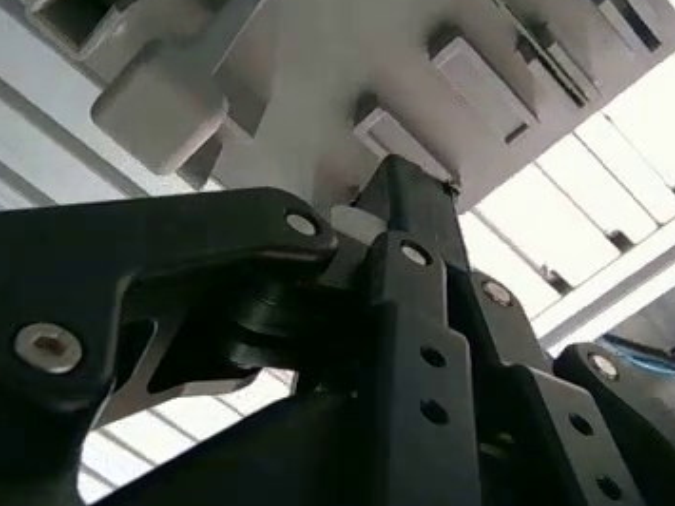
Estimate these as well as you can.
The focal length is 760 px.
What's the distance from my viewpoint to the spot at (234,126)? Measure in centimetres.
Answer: The spot at (234,126) sits about 31.9 cm away.
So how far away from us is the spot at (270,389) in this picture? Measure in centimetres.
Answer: Roughly 46.6 cm.
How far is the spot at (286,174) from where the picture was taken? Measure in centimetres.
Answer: About 37.2 cm from the camera.
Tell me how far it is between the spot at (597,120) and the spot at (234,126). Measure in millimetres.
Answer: 171 mm
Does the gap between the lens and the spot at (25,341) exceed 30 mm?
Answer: yes
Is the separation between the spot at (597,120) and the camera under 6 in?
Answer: no
